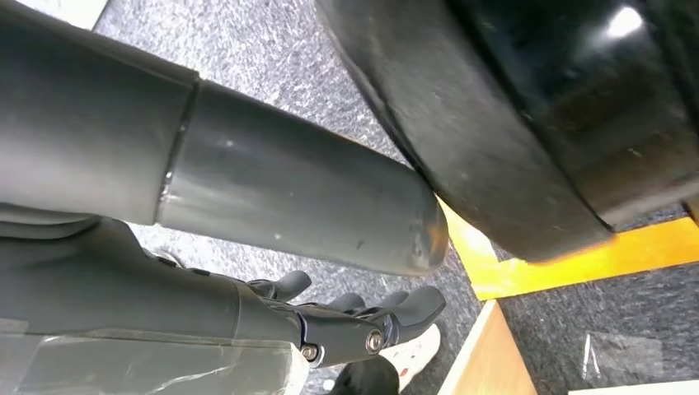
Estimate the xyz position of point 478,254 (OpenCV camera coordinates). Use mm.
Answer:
(199, 89, 566)

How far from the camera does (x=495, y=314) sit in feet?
1.76

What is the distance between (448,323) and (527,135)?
0.62 m

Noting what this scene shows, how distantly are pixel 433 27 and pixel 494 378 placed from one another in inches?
20.38

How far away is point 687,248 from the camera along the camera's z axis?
41.9 cm

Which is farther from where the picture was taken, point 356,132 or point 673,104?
point 356,132

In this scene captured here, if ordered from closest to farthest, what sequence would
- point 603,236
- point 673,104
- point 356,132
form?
point 673,104 < point 603,236 < point 356,132

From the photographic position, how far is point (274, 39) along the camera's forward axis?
2.268 ft

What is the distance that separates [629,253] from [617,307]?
7.4 centimetres

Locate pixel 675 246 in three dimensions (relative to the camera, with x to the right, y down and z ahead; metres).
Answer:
(0.380, 0.058, 0.425)

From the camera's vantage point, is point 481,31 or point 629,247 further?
point 629,247

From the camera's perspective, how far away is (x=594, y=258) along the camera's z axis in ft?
1.56

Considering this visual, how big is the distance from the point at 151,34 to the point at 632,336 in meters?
1.12

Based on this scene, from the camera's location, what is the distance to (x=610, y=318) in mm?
475

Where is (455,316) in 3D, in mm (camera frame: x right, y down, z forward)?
(174, 197, 604)

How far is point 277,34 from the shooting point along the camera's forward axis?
686 mm

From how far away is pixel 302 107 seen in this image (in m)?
0.69

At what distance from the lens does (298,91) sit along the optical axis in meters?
0.69

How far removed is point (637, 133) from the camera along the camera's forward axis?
0.169 feet

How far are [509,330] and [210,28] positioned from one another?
81.1 cm

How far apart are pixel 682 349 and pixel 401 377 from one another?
0.37 m

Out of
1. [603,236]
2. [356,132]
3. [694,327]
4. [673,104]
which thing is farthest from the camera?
[356,132]
